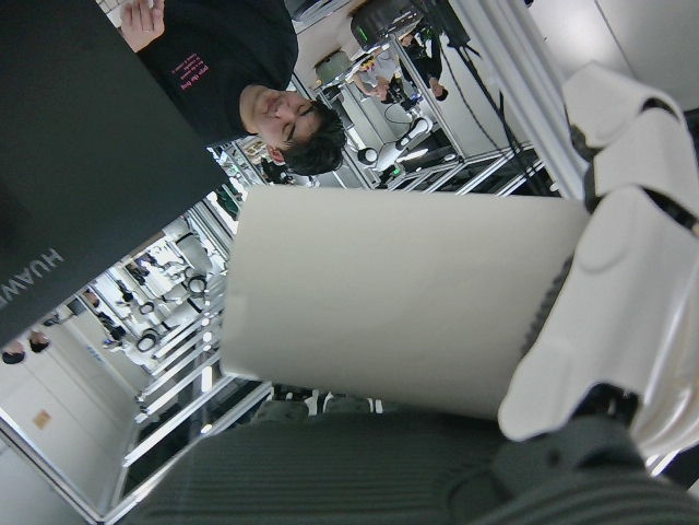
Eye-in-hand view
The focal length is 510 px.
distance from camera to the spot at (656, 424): 0.09 m
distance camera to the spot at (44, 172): 0.57 m
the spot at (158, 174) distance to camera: 0.59 m
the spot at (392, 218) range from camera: 0.12 m
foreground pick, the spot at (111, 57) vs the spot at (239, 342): the spot at (239, 342)
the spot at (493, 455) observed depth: 0.10 m
